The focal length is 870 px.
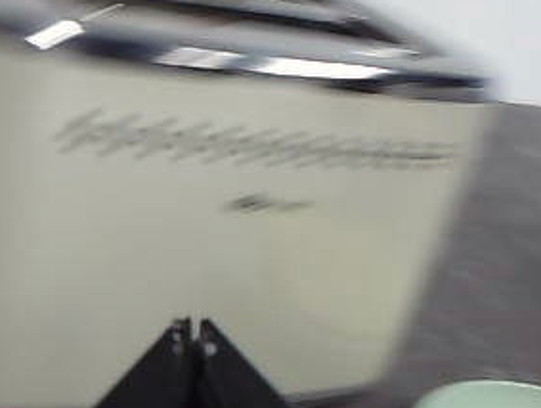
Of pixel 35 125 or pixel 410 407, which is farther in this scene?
pixel 410 407

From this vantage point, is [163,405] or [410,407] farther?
[410,407]

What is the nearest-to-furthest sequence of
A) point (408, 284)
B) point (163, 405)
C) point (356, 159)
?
point (163, 405)
point (356, 159)
point (408, 284)

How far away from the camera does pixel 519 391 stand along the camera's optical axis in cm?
48.0

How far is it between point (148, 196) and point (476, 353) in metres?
0.305

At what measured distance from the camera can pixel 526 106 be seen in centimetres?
115.0

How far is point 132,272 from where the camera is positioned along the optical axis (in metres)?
0.319

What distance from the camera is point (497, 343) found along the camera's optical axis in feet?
1.837

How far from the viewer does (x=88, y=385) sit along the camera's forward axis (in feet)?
1.115

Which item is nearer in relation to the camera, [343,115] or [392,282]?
[343,115]

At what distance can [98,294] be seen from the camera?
0.318m

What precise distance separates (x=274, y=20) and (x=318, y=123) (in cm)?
6.8

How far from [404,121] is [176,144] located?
9.8 centimetres

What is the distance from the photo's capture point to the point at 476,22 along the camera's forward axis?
3.421 feet

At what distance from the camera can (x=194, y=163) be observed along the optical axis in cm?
30.6

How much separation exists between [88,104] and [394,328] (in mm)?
210

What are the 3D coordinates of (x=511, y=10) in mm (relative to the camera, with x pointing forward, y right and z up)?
(1057, 284, 230)

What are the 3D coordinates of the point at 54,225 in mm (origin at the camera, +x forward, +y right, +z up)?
(295, -75, -7)

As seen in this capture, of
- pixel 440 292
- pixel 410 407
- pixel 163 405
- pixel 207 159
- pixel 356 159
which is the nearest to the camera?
pixel 163 405

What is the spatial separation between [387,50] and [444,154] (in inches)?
1.94

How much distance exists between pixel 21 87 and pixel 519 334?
1.353ft

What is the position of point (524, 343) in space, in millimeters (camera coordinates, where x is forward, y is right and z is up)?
(571, 159, -88)

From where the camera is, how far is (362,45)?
14.10 inches
